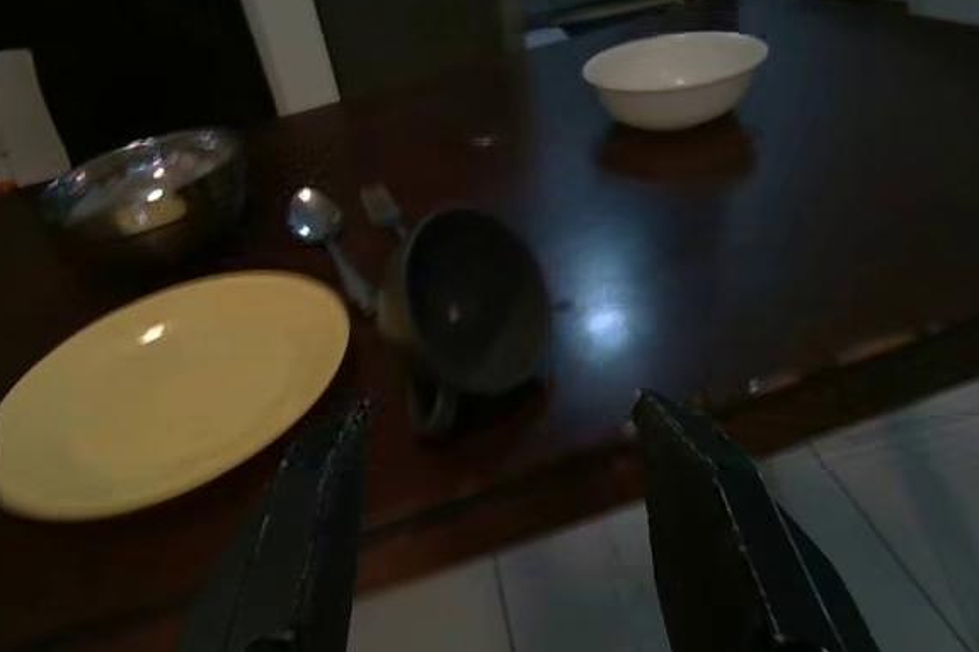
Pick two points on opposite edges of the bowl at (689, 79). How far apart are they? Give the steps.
Physical size ≈ 12.1 cm
Edges: (596, 89), (754, 73)
Size in pixels = √((754 - 596)² + (89 - 73)²) = 159 px
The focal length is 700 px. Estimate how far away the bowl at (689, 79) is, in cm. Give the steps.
Depth = focal length × physical size / size in pixels = 700 × 12.1 / 159 = 53.3 cm
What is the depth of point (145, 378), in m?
0.40
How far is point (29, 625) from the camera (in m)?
0.28
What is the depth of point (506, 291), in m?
0.35
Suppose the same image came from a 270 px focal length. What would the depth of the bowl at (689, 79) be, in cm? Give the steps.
Depth = focal length × physical size / size in pixels = 270 × 12.1 / 159 = 20.5 cm
